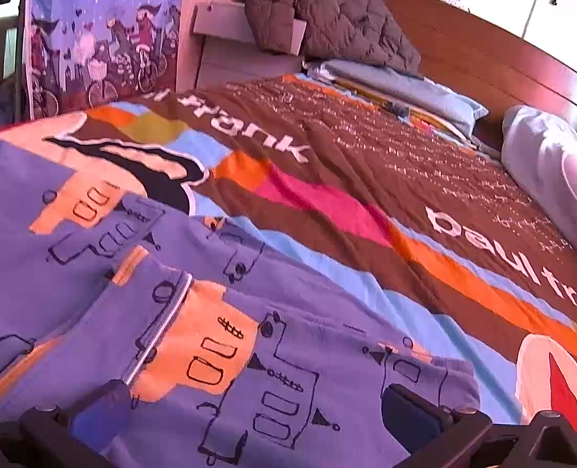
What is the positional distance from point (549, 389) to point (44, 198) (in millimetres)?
396

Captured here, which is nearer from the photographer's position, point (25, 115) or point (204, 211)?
point (204, 211)

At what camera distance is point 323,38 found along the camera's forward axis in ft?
4.030

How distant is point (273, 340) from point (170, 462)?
3.36 inches

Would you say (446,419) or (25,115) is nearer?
(446,419)

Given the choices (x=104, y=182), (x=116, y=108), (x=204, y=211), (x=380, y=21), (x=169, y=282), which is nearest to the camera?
(x=169, y=282)

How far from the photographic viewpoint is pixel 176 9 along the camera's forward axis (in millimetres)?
1011

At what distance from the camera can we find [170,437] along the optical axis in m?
0.127

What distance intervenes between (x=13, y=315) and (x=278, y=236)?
0.658 ft

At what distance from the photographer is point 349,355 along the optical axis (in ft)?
0.667

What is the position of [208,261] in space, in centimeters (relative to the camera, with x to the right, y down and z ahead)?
(-4.8, 1.6, 23.4)

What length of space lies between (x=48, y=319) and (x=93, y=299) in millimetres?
26

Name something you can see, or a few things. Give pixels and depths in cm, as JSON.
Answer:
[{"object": "wooden headboard", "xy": [486, 59], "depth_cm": 144.1}, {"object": "grey nightstand", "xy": [230, 54], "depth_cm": 136.4}]

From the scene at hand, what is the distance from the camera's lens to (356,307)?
24.3 cm

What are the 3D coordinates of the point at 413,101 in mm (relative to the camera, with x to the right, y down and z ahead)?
(454, -489, 1310)

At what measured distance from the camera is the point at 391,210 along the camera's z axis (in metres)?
0.440

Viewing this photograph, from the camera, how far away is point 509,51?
140.2cm

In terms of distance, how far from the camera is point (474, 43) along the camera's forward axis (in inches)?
56.67
